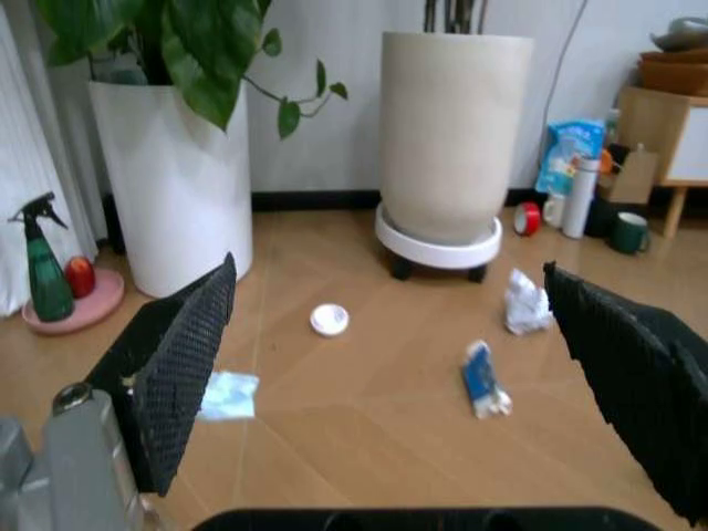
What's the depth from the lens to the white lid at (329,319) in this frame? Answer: Measured from the camera, the white lid at (329,319) is 0.922m away.
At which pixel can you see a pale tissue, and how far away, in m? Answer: (228,394), 0.748m
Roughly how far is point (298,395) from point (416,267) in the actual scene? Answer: distance from point (298,395) to point (416,267) is roughly 0.561m
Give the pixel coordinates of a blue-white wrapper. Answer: (482,382)
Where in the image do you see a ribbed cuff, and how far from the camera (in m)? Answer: I can't answer that: there isn't a ribbed cuff in the photo.
